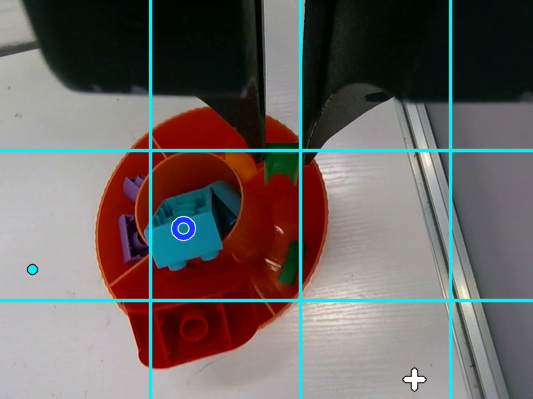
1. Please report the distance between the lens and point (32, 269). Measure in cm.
30.8 cm.
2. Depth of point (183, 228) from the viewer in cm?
14.8 cm.
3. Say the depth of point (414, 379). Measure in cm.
24.2 cm.
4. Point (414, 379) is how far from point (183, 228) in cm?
21.4 cm.
